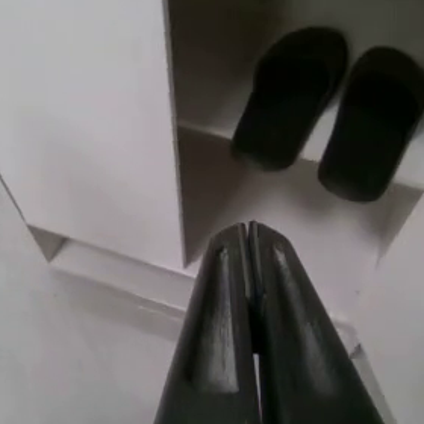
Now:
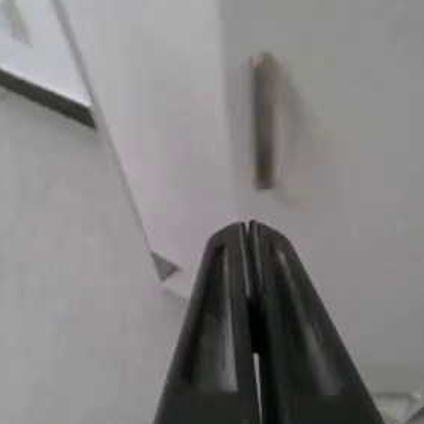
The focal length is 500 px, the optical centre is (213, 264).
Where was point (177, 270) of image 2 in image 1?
[69, 243]
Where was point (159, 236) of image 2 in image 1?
[33, 199]
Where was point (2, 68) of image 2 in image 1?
out of view
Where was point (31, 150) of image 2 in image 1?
out of view
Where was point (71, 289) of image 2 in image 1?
out of view
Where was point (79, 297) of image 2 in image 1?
out of view
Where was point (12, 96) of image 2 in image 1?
out of view
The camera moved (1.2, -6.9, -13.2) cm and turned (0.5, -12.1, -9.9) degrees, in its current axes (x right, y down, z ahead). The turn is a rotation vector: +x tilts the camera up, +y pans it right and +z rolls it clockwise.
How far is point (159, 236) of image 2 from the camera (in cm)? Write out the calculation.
Match in image 1: (33, 199)
Lens distortion: small
With the camera's turn undone = (33, 199) rotated by (-0.5, 12.1, 9.9) degrees = (158, 187)
Shift in y = 187 − 236 = -49 px
Pixels from centre = 187 − 264 = -77 px
Depth = (focal length × move down − pixels from centre × move ahead) / shift = (500 × (-6.9) − (-77) × (-13.2)) / (-49) = (-3450 − 1016.4) / (-49) = -4466.4 / (-49) = 91.2 cm
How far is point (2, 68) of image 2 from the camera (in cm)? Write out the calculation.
Match in image 1: out of view, so can't triangulate
Estimated depth ≈ 144.5 cm
